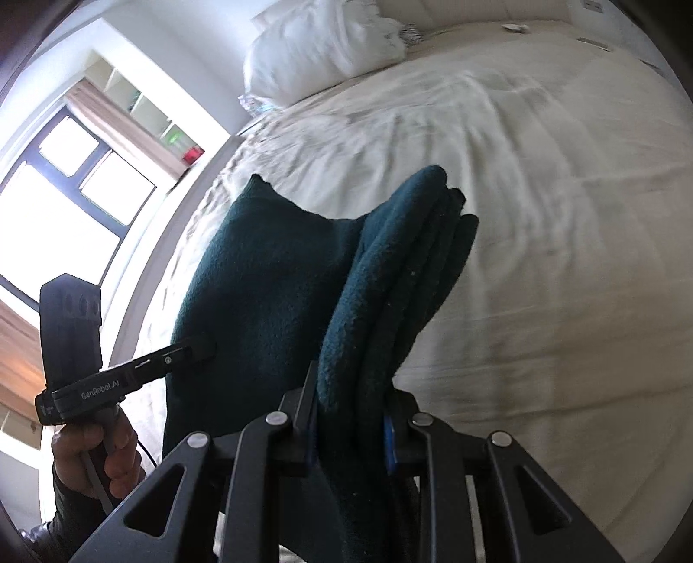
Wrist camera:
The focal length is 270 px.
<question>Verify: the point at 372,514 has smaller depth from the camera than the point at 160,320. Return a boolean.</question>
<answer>true</answer>
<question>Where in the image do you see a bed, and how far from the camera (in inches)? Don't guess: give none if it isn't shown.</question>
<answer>541,217, 8.3 in</answer>
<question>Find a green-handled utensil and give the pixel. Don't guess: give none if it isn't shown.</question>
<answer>none</answer>
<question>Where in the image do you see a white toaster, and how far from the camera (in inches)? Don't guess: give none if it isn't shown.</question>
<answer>none</answer>
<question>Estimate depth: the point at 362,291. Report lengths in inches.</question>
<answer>3.7 in</answer>
